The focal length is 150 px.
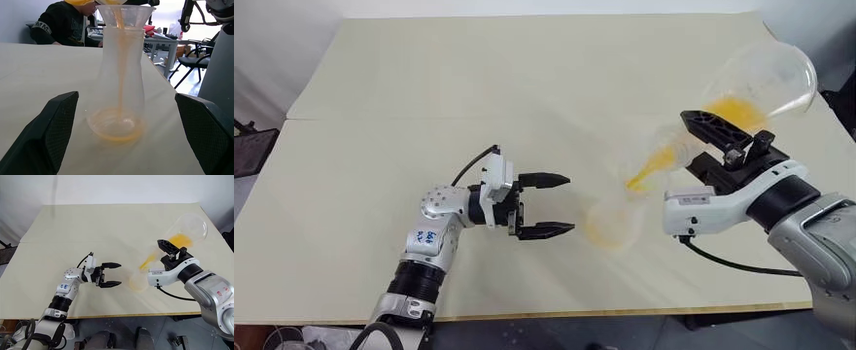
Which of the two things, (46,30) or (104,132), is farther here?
(46,30)

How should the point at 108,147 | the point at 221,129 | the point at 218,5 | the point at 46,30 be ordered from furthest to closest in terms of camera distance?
the point at 46,30, the point at 218,5, the point at 108,147, the point at 221,129

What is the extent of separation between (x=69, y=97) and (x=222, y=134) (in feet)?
0.255

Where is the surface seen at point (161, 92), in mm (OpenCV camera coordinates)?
(107, 12, 327)

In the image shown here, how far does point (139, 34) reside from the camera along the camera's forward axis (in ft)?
0.450

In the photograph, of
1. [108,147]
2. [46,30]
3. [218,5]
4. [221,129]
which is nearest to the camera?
[221,129]

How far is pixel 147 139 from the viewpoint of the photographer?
7.18 inches

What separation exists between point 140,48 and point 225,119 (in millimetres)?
104

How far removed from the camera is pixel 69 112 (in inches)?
3.26

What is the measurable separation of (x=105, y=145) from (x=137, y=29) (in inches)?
5.13

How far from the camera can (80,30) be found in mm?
1035

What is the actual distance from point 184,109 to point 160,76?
0.348 m

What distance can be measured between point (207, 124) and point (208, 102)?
0.042ft

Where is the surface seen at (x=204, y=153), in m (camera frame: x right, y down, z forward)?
(0.044, 0.032, 0.069)

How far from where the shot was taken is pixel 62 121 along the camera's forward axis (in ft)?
0.238

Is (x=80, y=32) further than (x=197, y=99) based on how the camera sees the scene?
Yes

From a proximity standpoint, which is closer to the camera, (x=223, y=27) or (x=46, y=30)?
(x=223, y=27)

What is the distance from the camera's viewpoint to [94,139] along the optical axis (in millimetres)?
176

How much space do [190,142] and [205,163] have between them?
0.050 feet

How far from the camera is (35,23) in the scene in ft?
2.853

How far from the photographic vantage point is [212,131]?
0.064 metres

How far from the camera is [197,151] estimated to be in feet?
0.245

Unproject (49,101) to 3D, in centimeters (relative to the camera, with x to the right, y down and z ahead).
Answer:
(-3.3, 0.7, 7.5)
